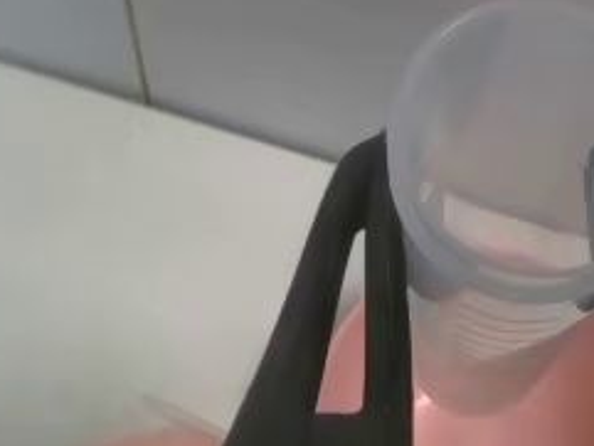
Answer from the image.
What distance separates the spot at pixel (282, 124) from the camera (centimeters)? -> Approx. 43.2 centimeters
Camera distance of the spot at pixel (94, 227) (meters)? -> Approx. 0.424 meters
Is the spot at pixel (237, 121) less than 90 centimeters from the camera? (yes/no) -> Yes
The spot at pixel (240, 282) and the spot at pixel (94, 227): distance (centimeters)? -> Approx. 7.8 centimeters
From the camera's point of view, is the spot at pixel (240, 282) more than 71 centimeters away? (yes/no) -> No
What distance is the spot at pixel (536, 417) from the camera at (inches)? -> Approx. 14.9 inches
